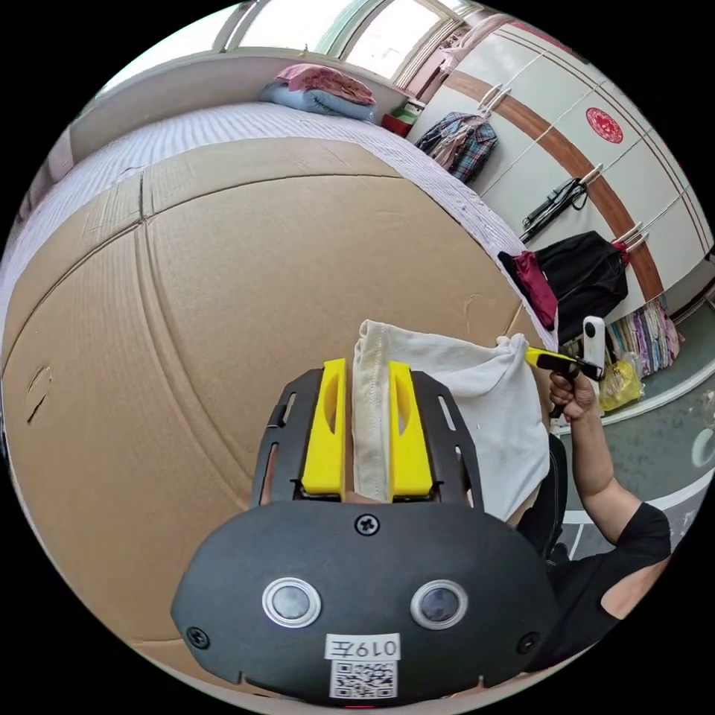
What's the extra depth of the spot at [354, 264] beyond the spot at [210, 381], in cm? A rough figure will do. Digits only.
13
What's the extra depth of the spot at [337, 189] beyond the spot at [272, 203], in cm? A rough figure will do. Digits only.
9
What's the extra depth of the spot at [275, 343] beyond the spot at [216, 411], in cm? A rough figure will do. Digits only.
5
